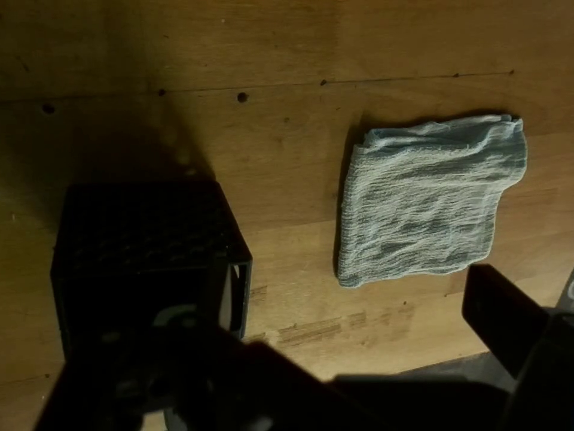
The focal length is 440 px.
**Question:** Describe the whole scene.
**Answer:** A camera looks down on a brown wooden surface with a few small dark holes in it. A folded, pale grey-green cloth lies toward the right, and a dark, open box-like object stands on the left. Black parts, probably the gripper's, fill much of the bottom edge.

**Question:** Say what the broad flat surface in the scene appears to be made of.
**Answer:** Wood

**Question:** What's the z-distance of the spot at pixel column 9, row 142 from the camera? (in inches) A rough figure will do.
**Answer:** About 14 inches

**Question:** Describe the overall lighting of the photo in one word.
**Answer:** Dim

